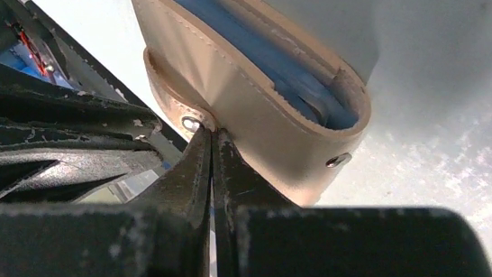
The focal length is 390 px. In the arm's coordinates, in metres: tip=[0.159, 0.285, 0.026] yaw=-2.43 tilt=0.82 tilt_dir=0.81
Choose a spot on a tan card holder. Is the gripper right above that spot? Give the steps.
Tan card holder: at (214, 92)
Spot straight below the gripper: (241, 110)
Offset right in the image ≈ 0.002 m
Offset up in the image ≈ 0.033 m
Image right, in the arm's axes = (cos(yaw), sin(yaw)) = (cos(-2.43), sin(-2.43)) = (-0.757, -0.653)
Image up, in the arm's axes = (-sin(yaw), cos(yaw)) = (0.653, -0.757)
Move = offset right · image right + offset up · image up = 0.002 · (-0.757, -0.653) + 0.033 · (0.653, -0.757) = (0.020, -0.026) m
Goal = tip + move = (0.159, 0.285) + (0.020, -0.026) = (0.179, 0.259) m
Distance to move = √(0.020² + (-0.026)²) = 0.033 m
Lined up (within 0.02 m)? 0.033 ≥ 0.02, so no
